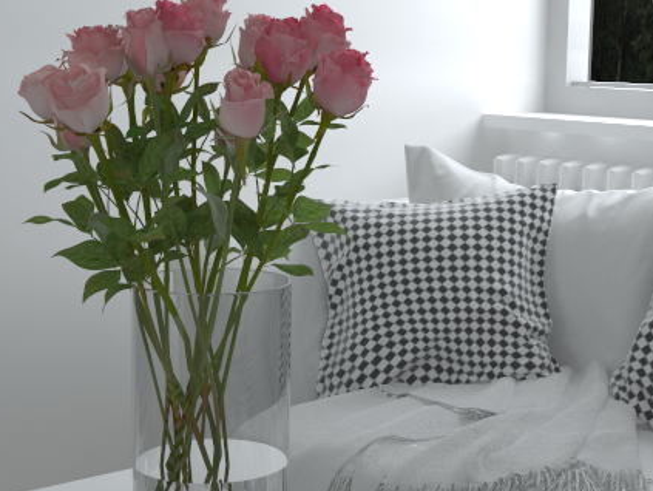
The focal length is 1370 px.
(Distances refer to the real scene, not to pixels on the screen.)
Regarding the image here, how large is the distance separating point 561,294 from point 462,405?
0.35 metres

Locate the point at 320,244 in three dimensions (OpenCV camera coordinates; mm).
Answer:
(-10, -1, 2469)

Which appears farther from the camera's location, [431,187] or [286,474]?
[431,187]

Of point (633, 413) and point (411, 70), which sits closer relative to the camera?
point (633, 413)

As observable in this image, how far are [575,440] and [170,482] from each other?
30.8 inches

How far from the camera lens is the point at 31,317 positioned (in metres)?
2.45

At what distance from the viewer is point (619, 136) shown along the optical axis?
281 cm

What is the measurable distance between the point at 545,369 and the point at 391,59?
88 cm

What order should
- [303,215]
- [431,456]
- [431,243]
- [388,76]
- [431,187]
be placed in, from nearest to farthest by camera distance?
1. [303,215]
2. [431,456]
3. [431,243]
4. [431,187]
5. [388,76]

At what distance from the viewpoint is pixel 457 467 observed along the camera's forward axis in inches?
75.4

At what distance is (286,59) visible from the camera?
4.41ft

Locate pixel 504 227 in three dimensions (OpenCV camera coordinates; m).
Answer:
(0.31, -0.03, 2.39)

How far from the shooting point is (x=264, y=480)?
1398 mm

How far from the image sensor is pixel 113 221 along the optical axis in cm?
126

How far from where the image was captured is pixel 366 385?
2366 mm

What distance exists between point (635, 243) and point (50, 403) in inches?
42.5

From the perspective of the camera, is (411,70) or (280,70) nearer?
(280,70)

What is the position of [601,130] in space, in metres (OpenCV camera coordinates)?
(0.58, -0.24, 2.85)

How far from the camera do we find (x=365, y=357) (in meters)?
2.35

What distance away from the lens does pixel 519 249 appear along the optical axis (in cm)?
239

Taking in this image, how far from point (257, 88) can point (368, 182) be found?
1.69 meters

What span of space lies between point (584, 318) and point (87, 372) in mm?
906

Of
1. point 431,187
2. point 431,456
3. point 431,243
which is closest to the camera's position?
point 431,456
